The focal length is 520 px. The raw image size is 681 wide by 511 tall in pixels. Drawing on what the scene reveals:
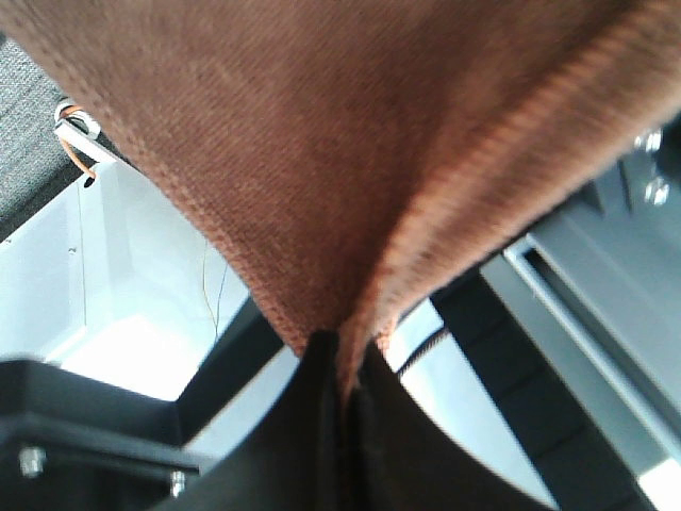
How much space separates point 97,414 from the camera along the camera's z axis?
20.5cm

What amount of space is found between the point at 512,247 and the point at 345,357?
25.6 centimetres

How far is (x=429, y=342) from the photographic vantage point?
1.113 feet

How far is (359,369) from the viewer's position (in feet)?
0.319

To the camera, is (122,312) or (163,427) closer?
(163,427)

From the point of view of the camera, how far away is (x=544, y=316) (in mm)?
343

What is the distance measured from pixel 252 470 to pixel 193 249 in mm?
884

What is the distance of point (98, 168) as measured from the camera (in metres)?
0.837

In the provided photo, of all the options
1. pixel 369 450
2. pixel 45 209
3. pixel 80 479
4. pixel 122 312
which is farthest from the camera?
pixel 45 209

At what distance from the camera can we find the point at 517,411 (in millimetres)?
267

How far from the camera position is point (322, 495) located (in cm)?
6.1

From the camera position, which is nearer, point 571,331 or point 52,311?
point 571,331

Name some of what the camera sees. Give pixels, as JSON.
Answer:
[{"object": "towel", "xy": [351, 139]}]

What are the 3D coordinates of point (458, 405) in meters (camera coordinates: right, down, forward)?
(0.085, 0.123, 0.377)

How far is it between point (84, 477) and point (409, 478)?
0.620 feet

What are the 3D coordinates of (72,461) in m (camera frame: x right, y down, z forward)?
(-0.100, 0.086, 0.199)

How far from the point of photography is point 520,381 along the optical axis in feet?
0.899

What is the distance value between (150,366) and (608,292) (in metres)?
0.596
